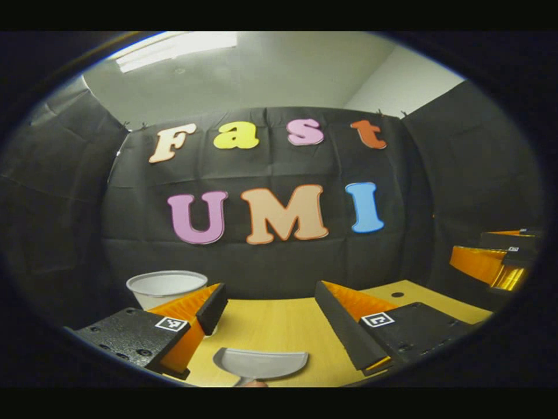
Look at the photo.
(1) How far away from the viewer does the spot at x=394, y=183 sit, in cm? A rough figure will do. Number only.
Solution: 70
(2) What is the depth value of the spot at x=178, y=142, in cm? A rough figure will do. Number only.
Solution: 69
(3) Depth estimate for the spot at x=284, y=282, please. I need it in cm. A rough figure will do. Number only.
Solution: 65
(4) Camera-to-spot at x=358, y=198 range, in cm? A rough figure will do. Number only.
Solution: 68
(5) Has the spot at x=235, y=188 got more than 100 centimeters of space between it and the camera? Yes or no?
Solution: no
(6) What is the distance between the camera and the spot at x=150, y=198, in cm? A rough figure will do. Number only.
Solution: 64
